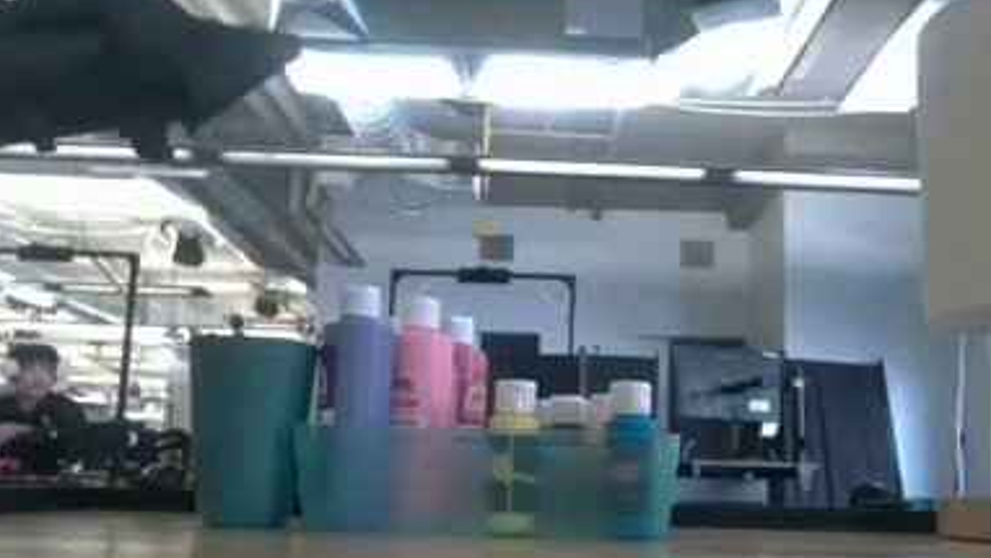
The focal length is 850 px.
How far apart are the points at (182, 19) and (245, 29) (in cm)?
3.3
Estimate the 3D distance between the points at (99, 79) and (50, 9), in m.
0.036
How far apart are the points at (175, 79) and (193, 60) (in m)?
0.061
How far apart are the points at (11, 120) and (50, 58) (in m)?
0.036
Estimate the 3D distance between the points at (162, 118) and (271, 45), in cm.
7.4
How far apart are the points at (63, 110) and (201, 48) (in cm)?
7.6
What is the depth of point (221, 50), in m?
0.453
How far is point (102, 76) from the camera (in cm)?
42.0
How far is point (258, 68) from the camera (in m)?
0.463
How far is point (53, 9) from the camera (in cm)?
40.9
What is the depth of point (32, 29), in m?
0.410
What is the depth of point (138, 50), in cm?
36.6
